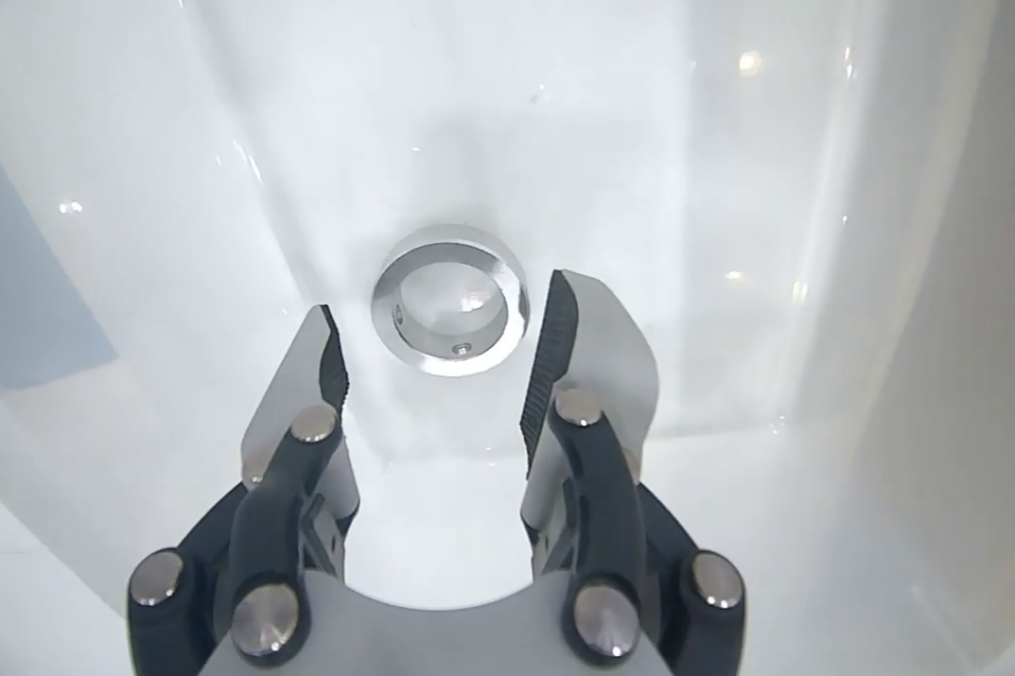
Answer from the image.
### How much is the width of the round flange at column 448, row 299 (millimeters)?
49 mm

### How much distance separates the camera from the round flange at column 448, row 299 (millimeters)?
157 mm

